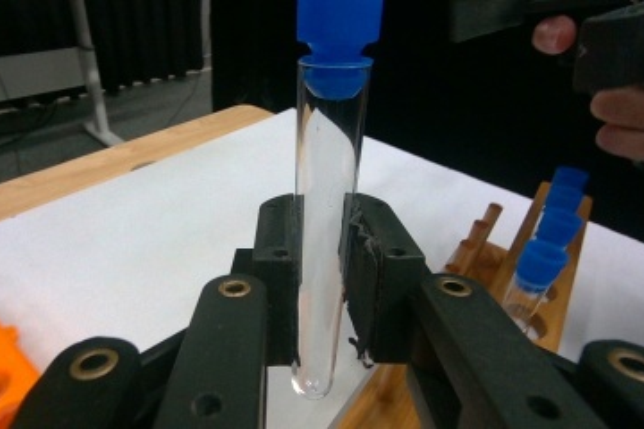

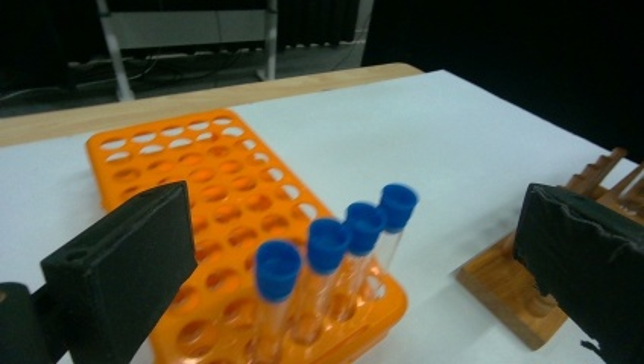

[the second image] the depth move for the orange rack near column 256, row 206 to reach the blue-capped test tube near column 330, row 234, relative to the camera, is closer
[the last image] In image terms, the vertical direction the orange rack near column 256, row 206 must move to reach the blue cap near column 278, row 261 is down.
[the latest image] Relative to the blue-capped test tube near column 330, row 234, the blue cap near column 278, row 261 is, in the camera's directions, 0.018 metres to the left, 0.008 metres down and 0.012 metres back.
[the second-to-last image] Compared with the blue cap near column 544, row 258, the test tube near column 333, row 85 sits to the left in the photo.
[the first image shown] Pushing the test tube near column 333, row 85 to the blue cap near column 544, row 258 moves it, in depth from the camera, farther
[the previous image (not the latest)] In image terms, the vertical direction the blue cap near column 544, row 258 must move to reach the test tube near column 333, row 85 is up.
